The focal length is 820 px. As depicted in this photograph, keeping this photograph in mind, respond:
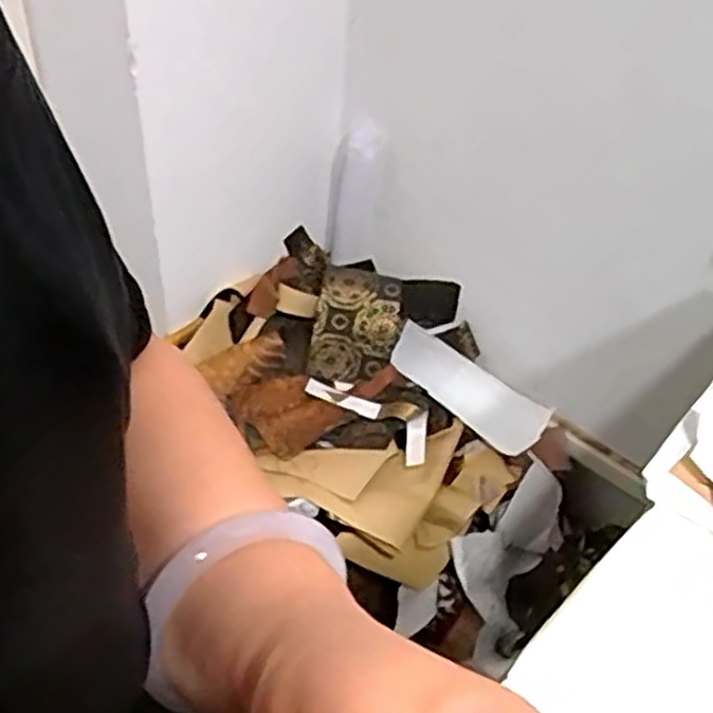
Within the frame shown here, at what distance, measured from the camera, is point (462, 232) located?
88.2 cm

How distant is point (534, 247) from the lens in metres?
0.816

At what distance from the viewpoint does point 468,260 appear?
2.944ft

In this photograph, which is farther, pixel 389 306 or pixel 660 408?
pixel 389 306

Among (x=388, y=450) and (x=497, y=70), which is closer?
(x=497, y=70)

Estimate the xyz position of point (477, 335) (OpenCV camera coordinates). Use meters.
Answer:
(0.140, -0.023, 0.945)

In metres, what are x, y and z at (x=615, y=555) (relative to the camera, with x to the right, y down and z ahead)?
(0.131, 0.101, 0.407)

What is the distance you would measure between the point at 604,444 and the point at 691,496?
1.478 ft

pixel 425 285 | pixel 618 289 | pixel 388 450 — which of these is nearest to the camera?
pixel 618 289

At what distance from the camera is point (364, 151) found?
3.012ft

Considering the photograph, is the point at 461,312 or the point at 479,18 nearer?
the point at 479,18

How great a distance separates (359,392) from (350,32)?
1.244ft

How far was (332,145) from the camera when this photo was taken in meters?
0.937

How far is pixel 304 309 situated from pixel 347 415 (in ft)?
0.432

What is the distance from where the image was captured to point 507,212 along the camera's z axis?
81.5 centimetres

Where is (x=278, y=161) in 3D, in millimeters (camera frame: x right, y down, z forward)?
(-88, -222, 956)

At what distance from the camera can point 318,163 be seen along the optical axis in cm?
95.4

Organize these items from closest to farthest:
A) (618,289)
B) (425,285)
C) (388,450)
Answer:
(618,289) → (388,450) → (425,285)

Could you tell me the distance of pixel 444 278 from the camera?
93.5cm

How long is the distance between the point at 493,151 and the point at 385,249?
225 millimetres

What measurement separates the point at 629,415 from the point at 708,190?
0.275m

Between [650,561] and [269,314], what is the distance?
0.613 m

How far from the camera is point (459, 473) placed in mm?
879
